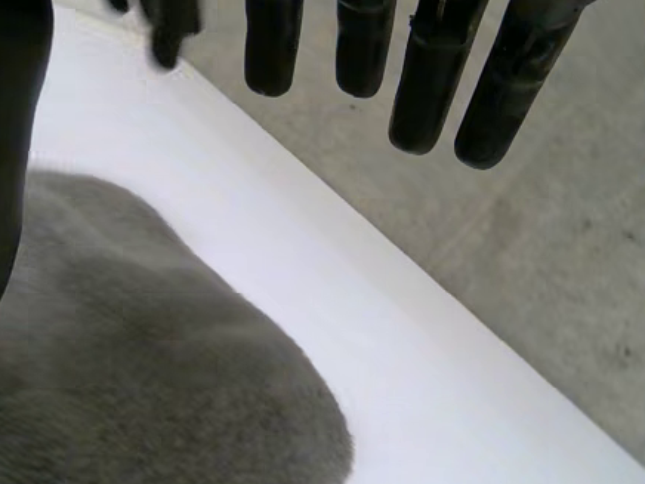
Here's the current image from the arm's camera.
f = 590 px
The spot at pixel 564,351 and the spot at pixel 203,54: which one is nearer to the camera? The spot at pixel 564,351
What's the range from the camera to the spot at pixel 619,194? ~624 mm
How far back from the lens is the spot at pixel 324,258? ~573 mm
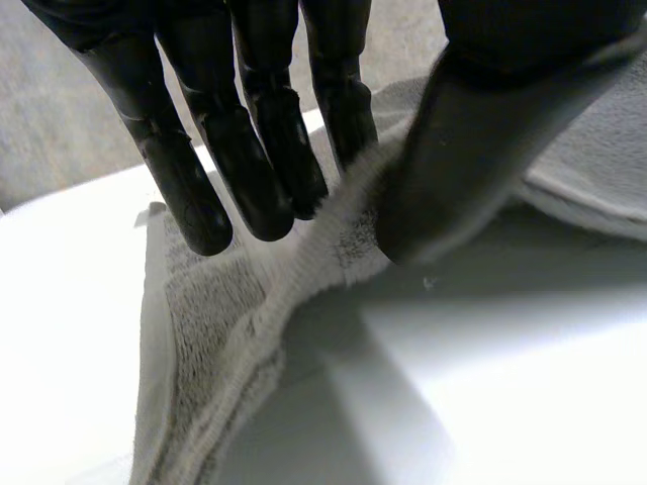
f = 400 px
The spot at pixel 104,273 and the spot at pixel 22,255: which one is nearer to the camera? The spot at pixel 104,273
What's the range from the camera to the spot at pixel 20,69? ~517 mm
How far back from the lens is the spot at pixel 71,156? ~577 mm
